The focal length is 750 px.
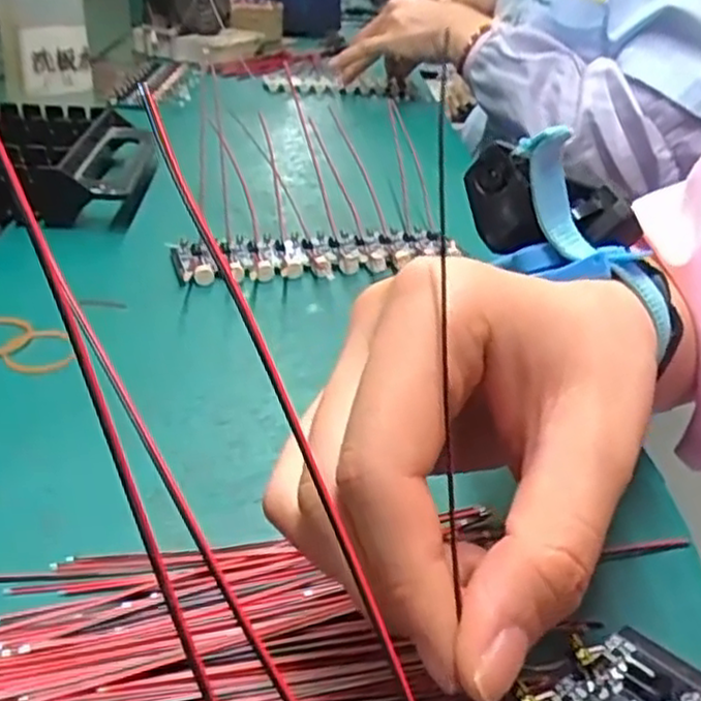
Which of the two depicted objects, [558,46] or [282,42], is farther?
[282,42]

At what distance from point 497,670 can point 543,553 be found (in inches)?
0.87

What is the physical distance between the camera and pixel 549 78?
658 mm

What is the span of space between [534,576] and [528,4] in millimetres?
725

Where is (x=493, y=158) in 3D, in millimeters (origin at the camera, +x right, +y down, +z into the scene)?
(46, -61, 239)

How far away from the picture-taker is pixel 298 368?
12.91 inches

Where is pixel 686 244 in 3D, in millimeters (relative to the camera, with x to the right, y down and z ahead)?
(153, -48, 341)

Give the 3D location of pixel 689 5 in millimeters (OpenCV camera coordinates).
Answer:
(257, -262, 569)

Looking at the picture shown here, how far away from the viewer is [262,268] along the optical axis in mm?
393

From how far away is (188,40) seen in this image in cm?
80.7

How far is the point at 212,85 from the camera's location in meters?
0.739

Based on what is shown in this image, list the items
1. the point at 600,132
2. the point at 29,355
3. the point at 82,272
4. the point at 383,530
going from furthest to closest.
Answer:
the point at 600,132, the point at 82,272, the point at 29,355, the point at 383,530

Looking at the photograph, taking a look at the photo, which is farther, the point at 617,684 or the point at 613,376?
the point at 613,376

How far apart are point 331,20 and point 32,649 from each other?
1131 millimetres

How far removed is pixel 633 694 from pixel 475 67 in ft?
2.121

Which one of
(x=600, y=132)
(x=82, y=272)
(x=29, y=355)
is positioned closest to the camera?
(x=29, y=355)

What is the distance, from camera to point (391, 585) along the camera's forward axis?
0.450 ft

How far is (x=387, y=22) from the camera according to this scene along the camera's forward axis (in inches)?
28.99

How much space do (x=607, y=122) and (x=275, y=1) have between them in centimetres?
54.7

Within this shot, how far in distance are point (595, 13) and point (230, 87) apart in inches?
13.67

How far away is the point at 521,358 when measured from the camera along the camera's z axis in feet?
0.504

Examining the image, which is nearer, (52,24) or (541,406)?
(541,406)

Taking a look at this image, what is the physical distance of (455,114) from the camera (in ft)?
4.805
